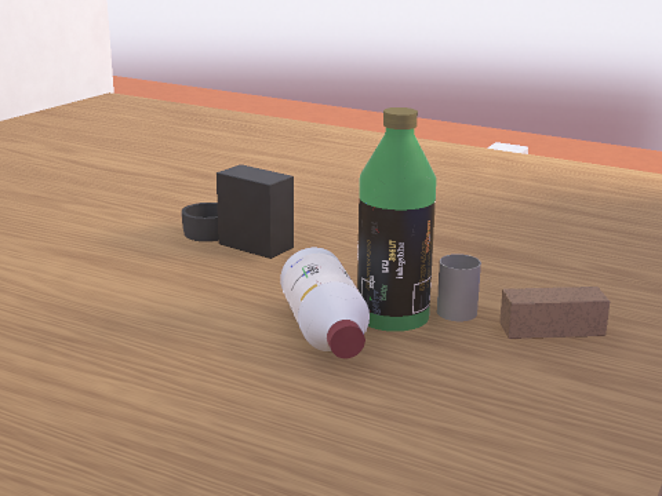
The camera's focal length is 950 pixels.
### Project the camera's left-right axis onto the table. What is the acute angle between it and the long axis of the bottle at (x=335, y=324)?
approx. 77 degrees

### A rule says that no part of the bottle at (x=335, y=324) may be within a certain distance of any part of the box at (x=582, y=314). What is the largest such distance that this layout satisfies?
approx. 13.0 centimeters

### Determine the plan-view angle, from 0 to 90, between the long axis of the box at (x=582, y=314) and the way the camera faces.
approx. 85 degrees

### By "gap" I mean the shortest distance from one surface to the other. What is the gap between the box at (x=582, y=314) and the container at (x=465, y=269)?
approx. 2.5 centimeters

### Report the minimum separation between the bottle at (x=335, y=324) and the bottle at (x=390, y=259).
approx. 0.6 centimeters

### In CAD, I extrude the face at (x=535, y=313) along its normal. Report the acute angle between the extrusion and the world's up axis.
approx. 90 degrees

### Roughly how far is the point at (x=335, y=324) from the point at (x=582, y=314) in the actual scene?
approx. 23.5 centimeters

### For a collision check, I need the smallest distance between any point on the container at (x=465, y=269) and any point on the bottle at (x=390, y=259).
approx. 0.8 centimeters

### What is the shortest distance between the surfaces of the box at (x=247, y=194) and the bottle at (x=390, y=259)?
approx. 15.2 centimeters

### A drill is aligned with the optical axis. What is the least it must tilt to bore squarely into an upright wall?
approx. 21 degrees

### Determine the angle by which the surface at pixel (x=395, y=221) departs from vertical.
approx. 0 degrees

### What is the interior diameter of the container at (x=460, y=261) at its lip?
approx. 3.7 centimeters

